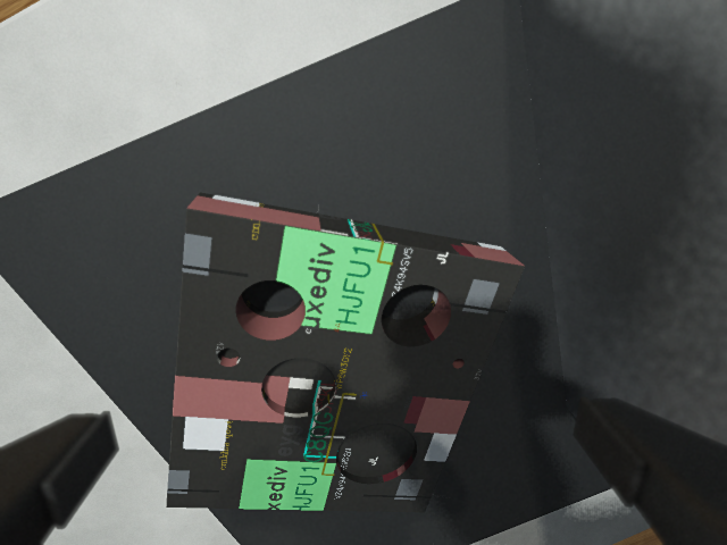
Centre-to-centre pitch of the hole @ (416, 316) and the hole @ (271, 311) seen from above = 7.0 cm
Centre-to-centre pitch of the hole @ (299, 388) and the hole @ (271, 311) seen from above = 4.7 cm
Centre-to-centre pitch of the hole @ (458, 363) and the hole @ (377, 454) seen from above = 7.3 cm
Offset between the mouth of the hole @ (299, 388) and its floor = 0.6 cm
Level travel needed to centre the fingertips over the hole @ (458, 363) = 10.9 cm
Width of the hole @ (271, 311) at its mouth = 3.1 cm
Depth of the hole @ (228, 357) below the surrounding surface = 0.7 cm
